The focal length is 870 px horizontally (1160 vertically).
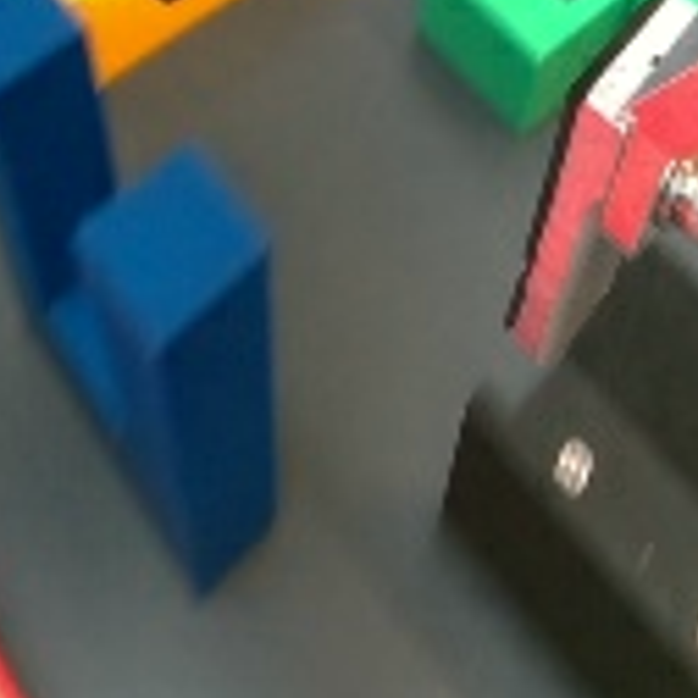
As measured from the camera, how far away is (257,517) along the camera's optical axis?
0.824 ft

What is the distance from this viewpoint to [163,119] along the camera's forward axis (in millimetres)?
332

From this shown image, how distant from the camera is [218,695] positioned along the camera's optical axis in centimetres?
24.2

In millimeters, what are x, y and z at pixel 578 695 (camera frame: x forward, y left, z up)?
(248, -63, -72)

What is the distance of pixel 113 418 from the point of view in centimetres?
23.7

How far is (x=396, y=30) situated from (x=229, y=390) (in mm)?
198

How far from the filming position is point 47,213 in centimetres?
23.0

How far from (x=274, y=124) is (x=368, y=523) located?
0.129 meters

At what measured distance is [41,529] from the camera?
0.849ft

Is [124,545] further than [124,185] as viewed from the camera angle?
No

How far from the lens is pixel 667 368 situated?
0.270 meters

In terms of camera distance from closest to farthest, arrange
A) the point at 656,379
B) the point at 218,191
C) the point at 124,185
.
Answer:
the point at 218,191 < the point at 656,379 < the point at 124,185

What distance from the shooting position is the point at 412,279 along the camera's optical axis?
1.001ft

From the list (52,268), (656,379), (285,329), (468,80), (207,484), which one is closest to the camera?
(207,484)

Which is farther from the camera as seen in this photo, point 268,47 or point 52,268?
point 268,47

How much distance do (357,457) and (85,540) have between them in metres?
0.085

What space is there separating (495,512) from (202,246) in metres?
0.105

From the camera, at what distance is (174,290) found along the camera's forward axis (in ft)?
0.575

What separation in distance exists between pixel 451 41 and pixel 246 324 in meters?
0.192

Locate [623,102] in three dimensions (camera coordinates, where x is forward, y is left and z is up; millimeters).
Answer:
(111, -35, 24)

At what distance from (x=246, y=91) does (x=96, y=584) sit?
15.9cm

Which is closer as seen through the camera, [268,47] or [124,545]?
[124,545]

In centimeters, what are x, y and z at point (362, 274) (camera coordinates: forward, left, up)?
(30.5, -0.4, 2.0)
